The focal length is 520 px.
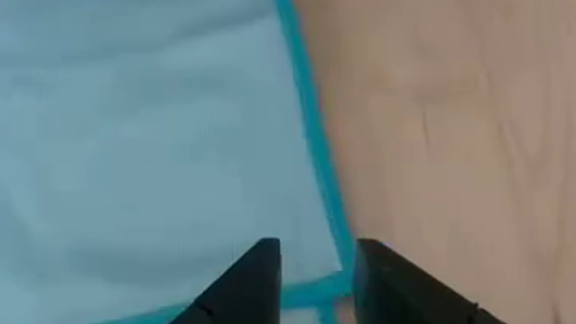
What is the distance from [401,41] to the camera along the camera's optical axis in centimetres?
17.9

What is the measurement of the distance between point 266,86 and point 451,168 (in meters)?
0.07

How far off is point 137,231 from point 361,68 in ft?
0.30

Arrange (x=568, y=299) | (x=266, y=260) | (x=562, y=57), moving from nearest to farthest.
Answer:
(x=266, y=260) < (x=568, y=299) < (x=562, y=57)

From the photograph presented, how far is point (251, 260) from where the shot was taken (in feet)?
0.30

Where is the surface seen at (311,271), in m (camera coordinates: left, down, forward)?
(-0.007, 0.033, 0.157)

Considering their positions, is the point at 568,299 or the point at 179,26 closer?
the point at 568,299

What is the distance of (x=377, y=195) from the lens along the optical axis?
0.535ft

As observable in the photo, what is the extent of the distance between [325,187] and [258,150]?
0.03m

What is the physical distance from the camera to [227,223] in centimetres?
16.5

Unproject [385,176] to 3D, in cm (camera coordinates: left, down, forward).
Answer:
(-3.0, 0.5, 16.5)

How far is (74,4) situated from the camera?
19.7cm

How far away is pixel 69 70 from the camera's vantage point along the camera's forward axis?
0.19 metres

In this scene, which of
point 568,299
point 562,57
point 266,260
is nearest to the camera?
point 266,260

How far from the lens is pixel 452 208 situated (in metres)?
0.16

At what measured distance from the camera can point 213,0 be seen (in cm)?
19.1

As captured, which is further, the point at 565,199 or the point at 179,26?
the point at 179,26

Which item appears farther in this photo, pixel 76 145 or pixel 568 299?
pixel 76 145

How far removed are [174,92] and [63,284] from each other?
0.07 metres

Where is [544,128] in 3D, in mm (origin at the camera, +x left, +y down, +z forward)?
(-80, -11, 165)

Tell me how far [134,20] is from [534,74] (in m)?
0.14

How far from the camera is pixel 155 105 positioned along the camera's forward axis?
180 mm

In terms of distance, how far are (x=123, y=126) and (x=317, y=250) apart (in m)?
0.08
